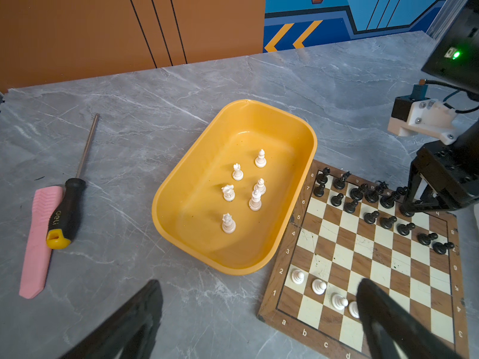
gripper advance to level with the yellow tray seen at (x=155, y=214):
13 cm
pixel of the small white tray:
No small white tray in this image
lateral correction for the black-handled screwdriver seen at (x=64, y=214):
Left
